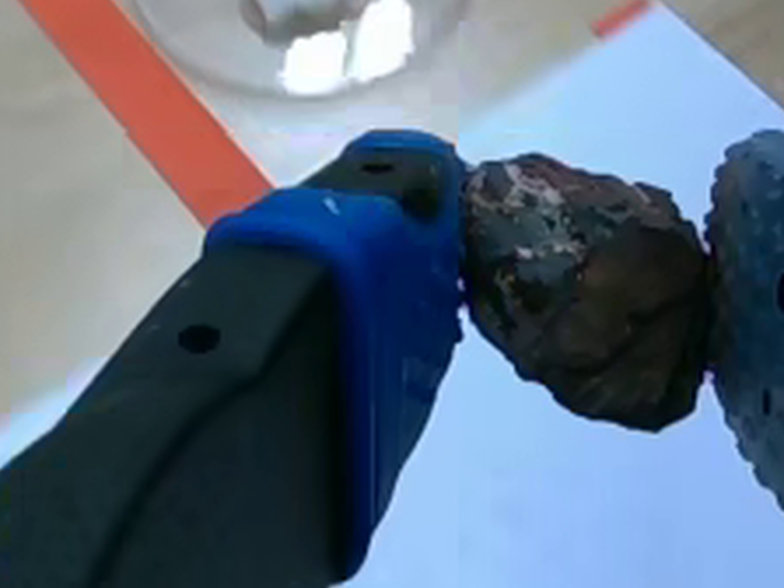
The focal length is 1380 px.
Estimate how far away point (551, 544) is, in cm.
29.6
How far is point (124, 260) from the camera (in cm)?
33.1
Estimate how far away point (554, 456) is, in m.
0.306
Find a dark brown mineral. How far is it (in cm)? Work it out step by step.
Pixel: (586, 267)
Edge pixels: (467, 292), (708, 292)
Span in the image = 708 - 467 = 241 px
True span ≈ 2.5 cm
Depth = focal length * true span / span in the image = 1380 * 2.5 / 241 = 14.3 cm
